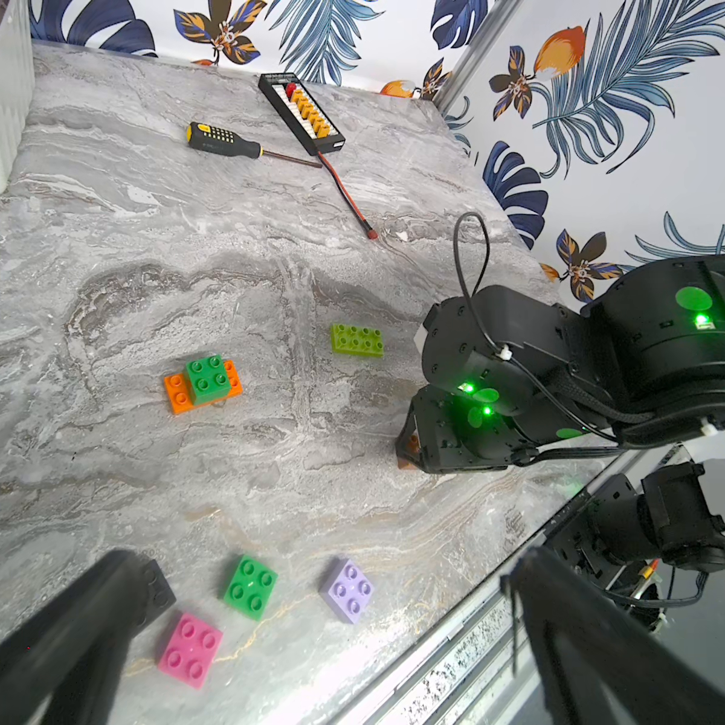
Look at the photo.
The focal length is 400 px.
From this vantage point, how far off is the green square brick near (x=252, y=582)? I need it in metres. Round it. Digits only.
0.31
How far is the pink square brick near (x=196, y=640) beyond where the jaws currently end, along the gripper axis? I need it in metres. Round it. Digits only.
0.10
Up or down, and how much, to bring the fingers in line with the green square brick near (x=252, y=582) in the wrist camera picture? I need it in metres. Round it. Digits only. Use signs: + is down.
0.20
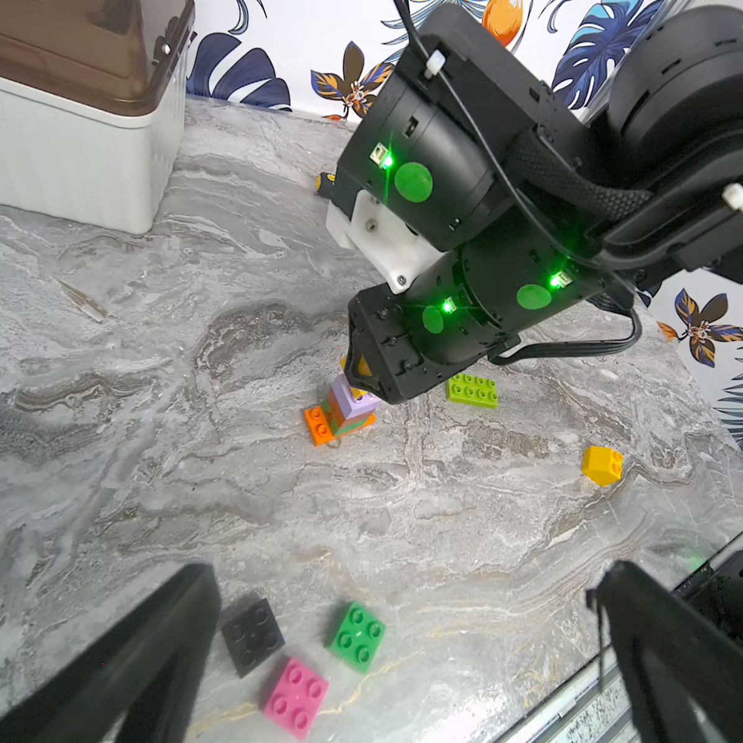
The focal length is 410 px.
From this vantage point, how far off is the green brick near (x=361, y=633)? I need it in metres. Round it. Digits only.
0.31
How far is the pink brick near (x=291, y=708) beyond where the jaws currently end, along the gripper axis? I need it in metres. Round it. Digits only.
0.08
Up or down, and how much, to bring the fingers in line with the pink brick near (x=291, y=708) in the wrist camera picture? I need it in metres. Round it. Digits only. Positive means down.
0.23
